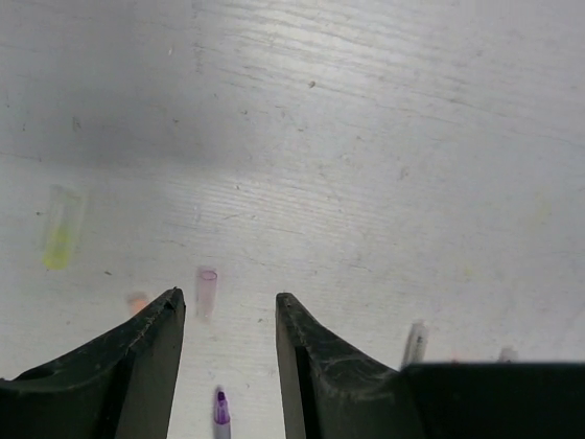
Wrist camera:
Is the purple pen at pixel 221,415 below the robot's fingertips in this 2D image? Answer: yes
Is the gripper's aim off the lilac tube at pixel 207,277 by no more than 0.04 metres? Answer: no
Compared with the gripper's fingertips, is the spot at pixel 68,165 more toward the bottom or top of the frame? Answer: top
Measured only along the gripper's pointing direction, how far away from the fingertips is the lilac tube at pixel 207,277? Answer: approx. 5.9 centimetres
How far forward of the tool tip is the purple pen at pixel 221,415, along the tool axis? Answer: approx. 1.1 centimetres
